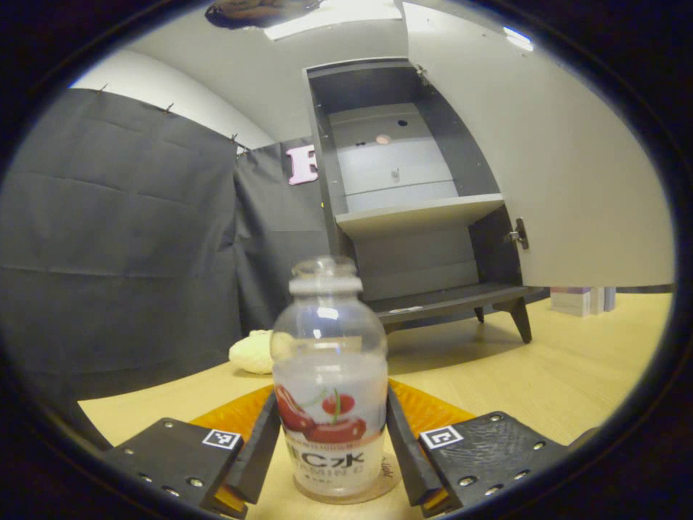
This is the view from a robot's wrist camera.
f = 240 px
(1) Please report the distance between the lens and the point at column 424, row 292. No need to be exact.
Solution: Estimated at 64 centimeters.
(2) does the point at column 272, row 228 exceed 67 centimeters in distance from the camera
Answer yes or no.
Solution: Yes.
(3) is the point at column 279, row 148 closer than 60 centimeters to the camera
Answer yes or no.
Solution: No.
